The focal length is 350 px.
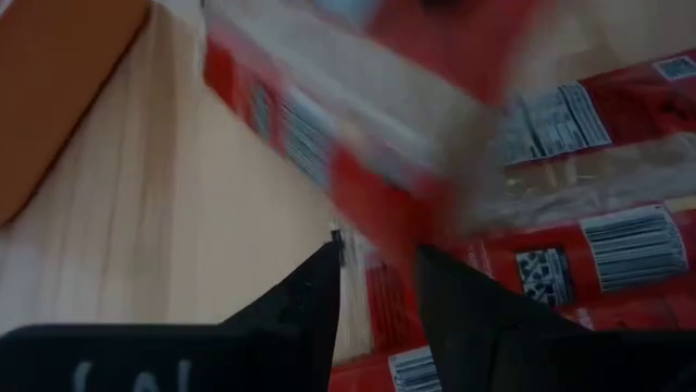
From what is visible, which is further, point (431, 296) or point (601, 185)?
point (601, 185)

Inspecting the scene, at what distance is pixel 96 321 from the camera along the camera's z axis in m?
0.206

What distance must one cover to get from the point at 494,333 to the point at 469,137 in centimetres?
12.6

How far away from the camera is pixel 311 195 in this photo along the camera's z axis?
19.0 centimetres

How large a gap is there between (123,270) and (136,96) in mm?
138

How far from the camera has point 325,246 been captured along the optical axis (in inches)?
3.94

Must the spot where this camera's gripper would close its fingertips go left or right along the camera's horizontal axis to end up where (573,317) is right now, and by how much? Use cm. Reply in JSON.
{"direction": "right", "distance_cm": 7.0}

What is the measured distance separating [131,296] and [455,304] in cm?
20.1

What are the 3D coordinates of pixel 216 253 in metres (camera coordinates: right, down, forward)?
(-0.075, 0.030, 0.196)

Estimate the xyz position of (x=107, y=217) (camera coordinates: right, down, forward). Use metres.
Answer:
(-0.163, 0.012, 0.233)

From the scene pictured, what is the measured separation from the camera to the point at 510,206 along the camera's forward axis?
0.148 m

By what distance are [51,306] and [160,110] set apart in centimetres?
14.6

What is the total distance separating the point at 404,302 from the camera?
0.148m

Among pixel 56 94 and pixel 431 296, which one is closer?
pixel 431 296

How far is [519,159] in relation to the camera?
155 mm

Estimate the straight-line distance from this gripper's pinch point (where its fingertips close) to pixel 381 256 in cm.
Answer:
4.9

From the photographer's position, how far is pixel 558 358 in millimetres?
45

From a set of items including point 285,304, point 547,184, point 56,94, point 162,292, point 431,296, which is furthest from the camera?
point 56,94

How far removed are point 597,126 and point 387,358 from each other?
13.2 cm

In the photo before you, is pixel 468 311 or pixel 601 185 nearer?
pixel 468 311

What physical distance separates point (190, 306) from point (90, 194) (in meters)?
0.129

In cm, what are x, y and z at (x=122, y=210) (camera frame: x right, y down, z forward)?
(-15.1, 0.7, 23.2)

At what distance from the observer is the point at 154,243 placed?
213 mm

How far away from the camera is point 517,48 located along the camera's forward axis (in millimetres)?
184

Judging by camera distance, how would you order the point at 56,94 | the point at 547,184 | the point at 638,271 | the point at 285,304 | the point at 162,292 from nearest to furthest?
the point at 285,304 < the point at 638,271 < the point at 547,184 < the point at 162,292 < the point at 56,94

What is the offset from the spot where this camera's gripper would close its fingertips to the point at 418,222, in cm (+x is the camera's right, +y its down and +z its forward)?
(1.9, -0.9, 4.5)

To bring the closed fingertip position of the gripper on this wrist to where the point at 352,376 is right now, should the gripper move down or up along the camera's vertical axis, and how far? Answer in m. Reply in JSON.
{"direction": "down", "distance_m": 0.052}
